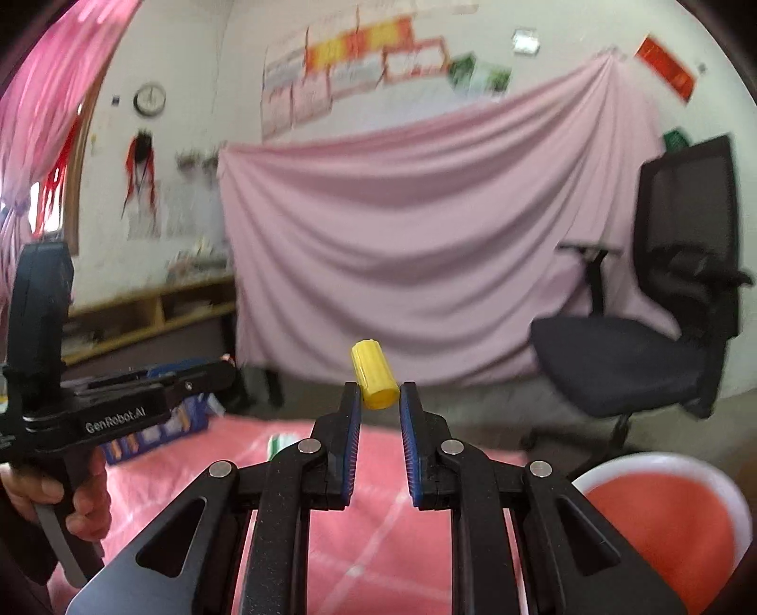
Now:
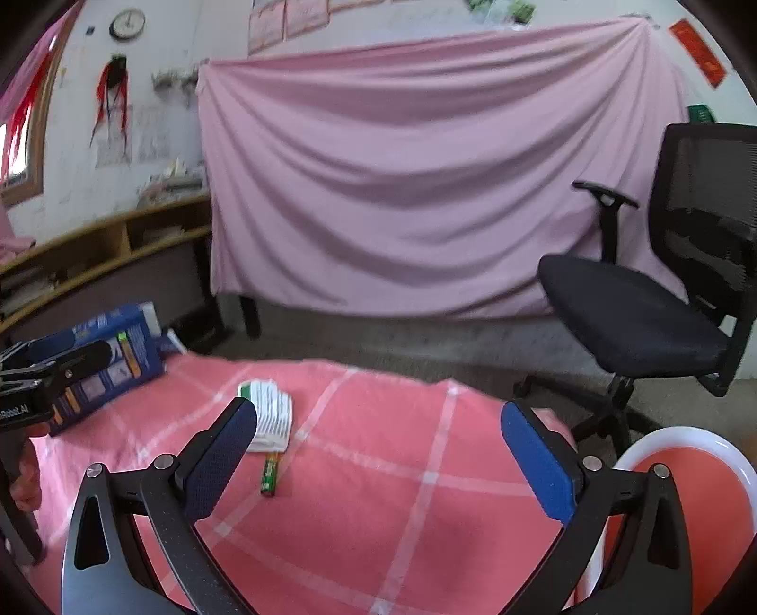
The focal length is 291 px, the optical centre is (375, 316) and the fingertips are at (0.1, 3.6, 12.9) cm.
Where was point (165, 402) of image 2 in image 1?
[211, 448]
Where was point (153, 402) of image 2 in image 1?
[200, 447]
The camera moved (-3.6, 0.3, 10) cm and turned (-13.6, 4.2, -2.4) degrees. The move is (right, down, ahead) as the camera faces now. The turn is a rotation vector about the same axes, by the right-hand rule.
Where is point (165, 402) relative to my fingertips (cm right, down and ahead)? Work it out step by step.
Match in image 1: (211, 448)
Lens distortion: too large to triangulate
Estimated depth ≈ 22.9 cm
Right of the camera ≈ -21.3 cm
Down from the camera ≈ 8.8 cm
From the fingertips = (right, down, depth) - fingertips = (-21.3, 8.8, 22.9) - (0.1, 3.6, 12.9) = (-21.4, 5.2, 10.0) cm
Between the fingers? no
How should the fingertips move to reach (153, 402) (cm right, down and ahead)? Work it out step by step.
Match in image 1: (200, 447)
Lens distortion: too large to triangulate
Estimated depth ≈ 22.5 cm
Right of the camera ≈ -22.9 cm
Down from the camera ≈ 8.9 cm
From the fingertips = (right, down, depth) - fingertips = (-22.9, 8.9, 22.5) - (0.1, 3.6, 12.9) = (-23.0, 5.3, 9.6) cm
Between the fingers? no
